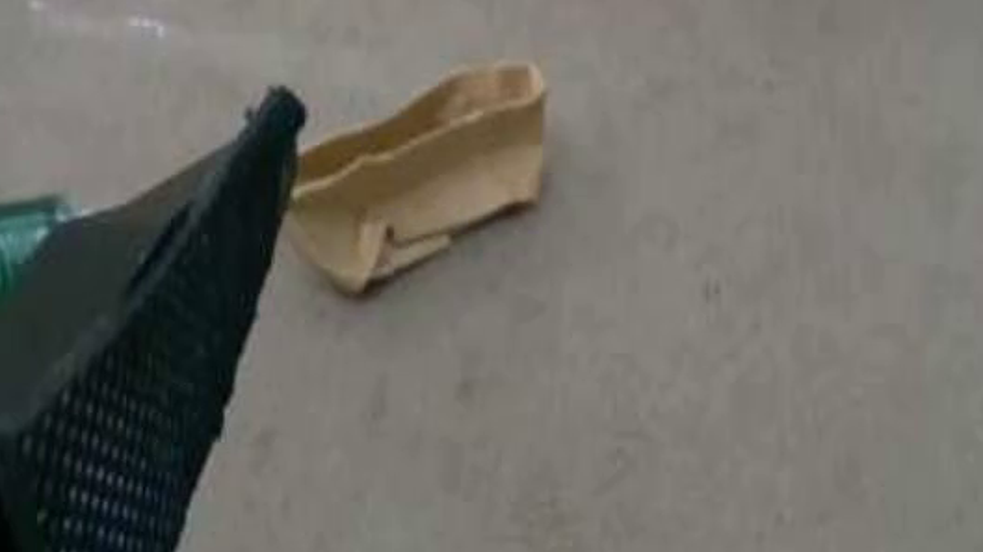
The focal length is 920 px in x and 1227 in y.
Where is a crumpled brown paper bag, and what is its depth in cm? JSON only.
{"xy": [428, 168], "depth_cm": 62.0}
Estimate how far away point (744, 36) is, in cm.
83.6
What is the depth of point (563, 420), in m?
0.552
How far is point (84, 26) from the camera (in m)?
0.795
